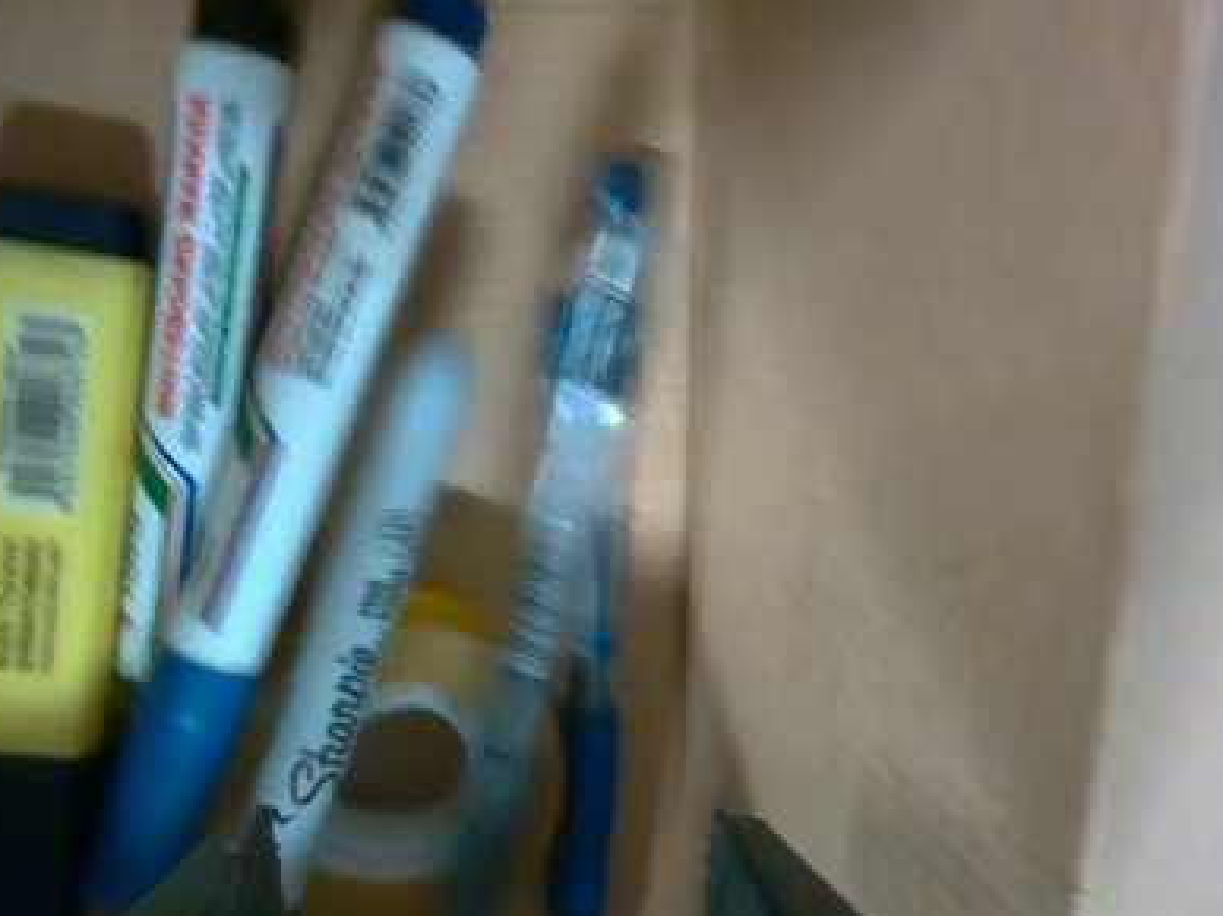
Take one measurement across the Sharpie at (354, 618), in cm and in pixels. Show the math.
True size ≈ 1.2 cm
Edges: (313, 605), (391, 631)
Apparent size = √((391 - 313)² + (631 - 605)²) = 82 px
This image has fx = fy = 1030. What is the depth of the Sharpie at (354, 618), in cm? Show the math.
Depth = focal length × true size / apparent size = 1030 × 1.2 / 82 = 15.1 cm
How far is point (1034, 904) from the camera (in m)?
0.09
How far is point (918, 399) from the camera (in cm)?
10.6
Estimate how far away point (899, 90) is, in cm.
10.6
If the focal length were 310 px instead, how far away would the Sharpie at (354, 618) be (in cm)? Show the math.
Depth = focal length × true size / apparent size = 310 × 1.2 / 82 = 4.5 cm
